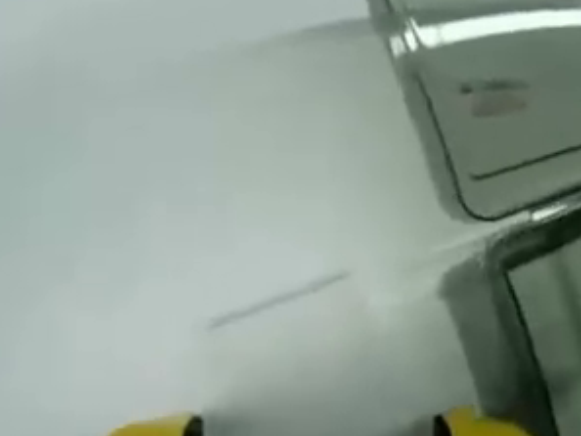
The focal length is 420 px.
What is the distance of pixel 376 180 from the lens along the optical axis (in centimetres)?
14.7

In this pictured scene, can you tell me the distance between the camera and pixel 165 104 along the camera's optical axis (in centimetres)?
15.8

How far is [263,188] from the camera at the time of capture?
147 millimetres

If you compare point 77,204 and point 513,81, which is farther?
point 77,204

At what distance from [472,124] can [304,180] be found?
0.063 meters

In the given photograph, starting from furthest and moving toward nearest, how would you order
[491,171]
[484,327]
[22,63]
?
[22,63], [484,327], [491,171]

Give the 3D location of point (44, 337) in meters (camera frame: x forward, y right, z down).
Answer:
(0.132, -0.093, 0.043)

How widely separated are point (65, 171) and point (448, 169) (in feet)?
0.463

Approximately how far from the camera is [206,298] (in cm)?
13.6

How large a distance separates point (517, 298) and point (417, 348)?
4.2 cm

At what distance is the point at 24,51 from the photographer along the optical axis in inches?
6.81

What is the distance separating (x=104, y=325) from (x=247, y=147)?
0.083 m

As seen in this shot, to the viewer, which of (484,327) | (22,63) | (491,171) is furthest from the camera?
(22,63)

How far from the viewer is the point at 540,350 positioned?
0.411 ft

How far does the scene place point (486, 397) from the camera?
12.2 centimetres

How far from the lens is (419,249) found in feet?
0.456

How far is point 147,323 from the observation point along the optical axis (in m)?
0.133

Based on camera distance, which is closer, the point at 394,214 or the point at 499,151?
the point at 499,151

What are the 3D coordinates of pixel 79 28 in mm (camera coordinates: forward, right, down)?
(175, -107, -97)

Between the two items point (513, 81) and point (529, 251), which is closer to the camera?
point (513, 81)

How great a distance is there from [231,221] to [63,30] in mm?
142

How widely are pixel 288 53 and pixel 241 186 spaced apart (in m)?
0.062

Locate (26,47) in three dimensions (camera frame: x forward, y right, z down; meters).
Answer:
(0.174, -0.140, -0.091)
